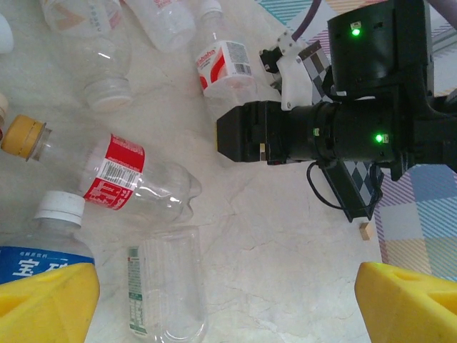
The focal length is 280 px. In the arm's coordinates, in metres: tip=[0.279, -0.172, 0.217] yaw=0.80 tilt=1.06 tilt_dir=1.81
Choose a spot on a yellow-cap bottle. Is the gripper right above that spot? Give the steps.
Yellow-cap bottle: at (114, 179)
Going straight down, the gripper lands at: (60, 281)
Gap right in the picture: about 0.010 m
Gap up in the picture: about 0.075 m
Picture right, in the arm's axes = (cos(yaw), sin(yaw)) = (cos(0.80), sin(0.80)) = (0.697, 0.717)
Picture up, in the arm's axes = (-sin(yaw), cos(yaw)) = (-0.717, 0.697)
Move = gap right * picture right + gap up * picture up = 0.010 * (0.697, 0.717) + 0.075 * (-0.717, 0.697) = (-0.047, 0.059) m
New position = tip + move = (0.279, -0.172) + (-0.047, 0.059) = (0.232, -0.113) m
Distance to move = sqrt((-0.047)^2 + 0.059^2) = 0.075 m
Lined up (within 0.02 m)? 0.075 >= 0.02, so no
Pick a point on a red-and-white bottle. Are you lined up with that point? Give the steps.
Red-and-white bottle: at (225, 68)
Going straight down, the gripper lands at: (60, 281)
Gap right in the picture: about 0.120 m
Gap up in the picture: about 0.242 m
Picture right, in the arm's axes = (cos(yaw), sin(yaw)) = (cos(0.80), sin(0.80)) = (0.697, 0.717)
Picture up, in the arm's axes = (-sin(yaw), cos(yaw)) = (-0.717, 0.697)
Move = gap right * picture right + gap up * picture up = 0.120 * (0.697, 0.717) + 0.242 * (-0.717, 0.697) = (-0.090, 0.255) m
New position = tip + move = (0.279, -0.172) + (-0.090, 0.255) = (0.189, 0.083) m
Distance to move = sqrt((-0.090)^2 + 0.255^2) = 0.270 m
Lined up (within 0.02 m)? 0.270 >= 0.02, so no
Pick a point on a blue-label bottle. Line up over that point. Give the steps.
Blue-label bottle: at (50, 239)
Going straight down, the gripper lands at: (60, 281)
Gap right in the picture: about -0.024 m
Gap up in the picture: about 0.026 m
Picture right, in the arm's axes = (cos(yaw), sin(yaw)) = (cos(0.80), sin(0.80)) = (0.697, 0.717)
Picture up, in the arm's axes = (-sin(yaw), cos(yaw)) = (-0.717, 0.697)
Move = gap right * picture right + gap up * picture up = -0.024 * (0.697, 0.717) + 0.026 * (-0.717, 0.697) = (-0.035, 0.001) m
New position = tip + move = (0.279, -0.172) + (-0.035, 0.001) = (0.244, -0.171) m
Distance to move = sqrt((-0.035)^2 + 0.001^2) = 0.035 m
Already lined up (within 0.02 m)? 0.035 >= 0.02, so no
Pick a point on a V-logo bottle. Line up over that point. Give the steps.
V-logo bottle: at (71, 15)
Going straight down, the gripper lands at: (60, 281)
Gap right in the picture: about -0.045 m (measured parallel to the ground, though from here the point appears right of the landing spot)
Gap up in the picture: about 0.210 m
Picture right, in the arm's axes = (cos(yaw), sin(yaw)) = (cos(0.80), sin(0.80)) = (0.697, 0.717)
Picture up, in the arm's axes = (-sin(yaw), cos(yaw)) = (-0.717, 0.697)
Move = gap right * picture right + gap up * picture up = -0.045 * (0.697, 0.717) + 0.210 * (-0.717, 0.697) = (-0.182, 0.114) m
New position = tip + move = (0.279, -0.172) + (-0.182, 0.114) = (0.097, -0.058) m
Distance to move = sqrt((-0.182)^2 + 0.114^2) = 0.215 m
Already lined up (within 0.02 m)? 0.215 >= 0.02, so no
